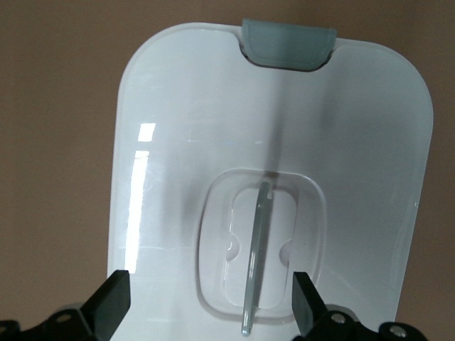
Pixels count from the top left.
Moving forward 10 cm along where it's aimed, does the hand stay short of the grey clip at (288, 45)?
No.

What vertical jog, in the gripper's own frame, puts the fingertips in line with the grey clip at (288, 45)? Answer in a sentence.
Offset is 15.4 cm up.

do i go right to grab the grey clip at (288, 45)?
Yes.

